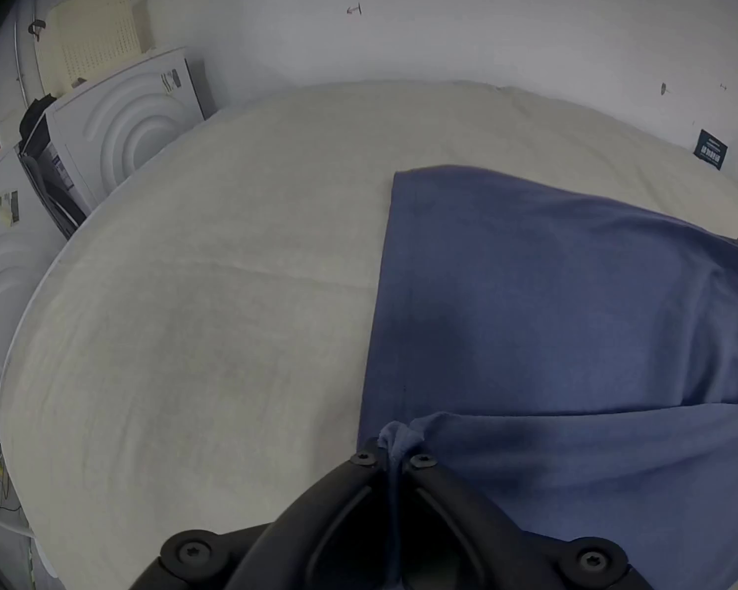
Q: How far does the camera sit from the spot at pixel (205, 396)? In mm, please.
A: The depth is 131 millimetres.
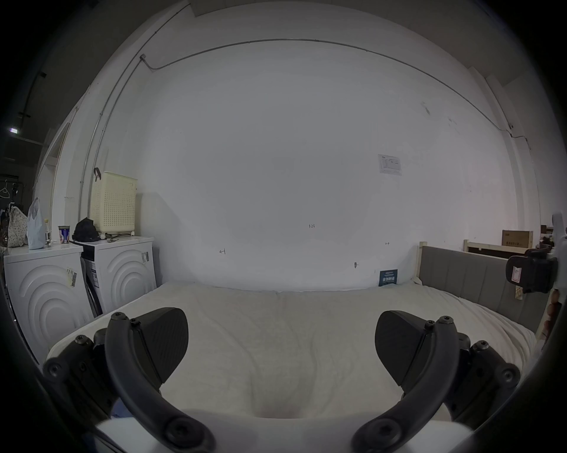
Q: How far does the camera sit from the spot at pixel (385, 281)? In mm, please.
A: The depth is 1141 millimetres.
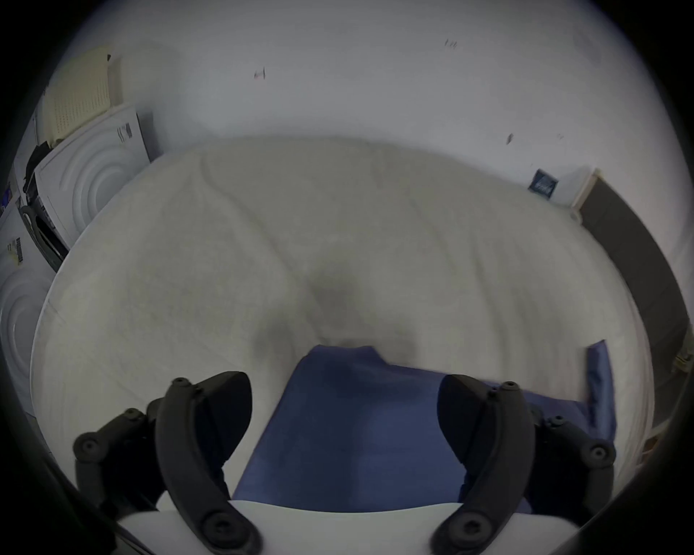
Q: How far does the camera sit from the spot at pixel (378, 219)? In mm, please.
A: The depth is 293 millimetres.
